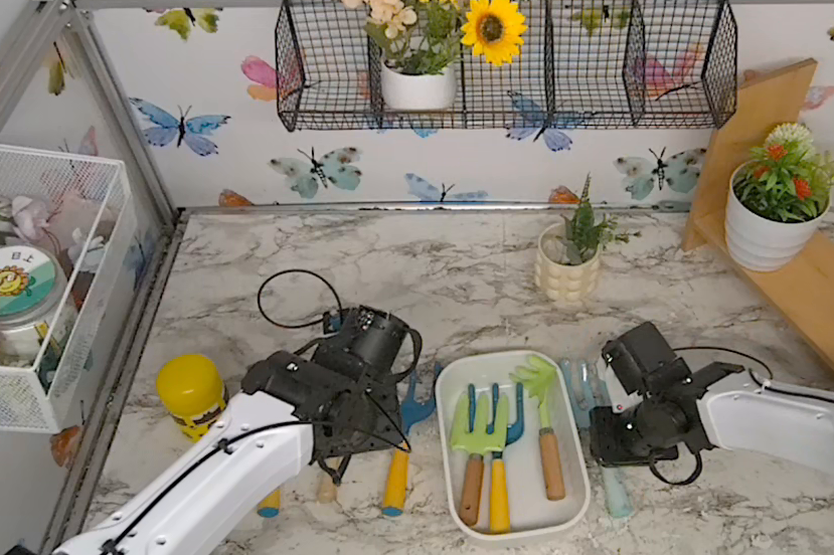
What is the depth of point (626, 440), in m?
0.843
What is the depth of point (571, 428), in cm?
91.7
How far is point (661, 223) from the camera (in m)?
1.226
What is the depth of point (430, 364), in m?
1.048
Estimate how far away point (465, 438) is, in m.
0.966
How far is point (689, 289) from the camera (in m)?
1.138
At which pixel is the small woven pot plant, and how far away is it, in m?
(567, 253), 1.044 m
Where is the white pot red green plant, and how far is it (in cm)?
(774, 208), 96.7 cm
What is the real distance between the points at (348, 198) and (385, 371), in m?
0.632
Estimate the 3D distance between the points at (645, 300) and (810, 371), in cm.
24.5
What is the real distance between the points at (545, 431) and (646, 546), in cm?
17.9
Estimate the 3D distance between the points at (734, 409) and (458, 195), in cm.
72.1
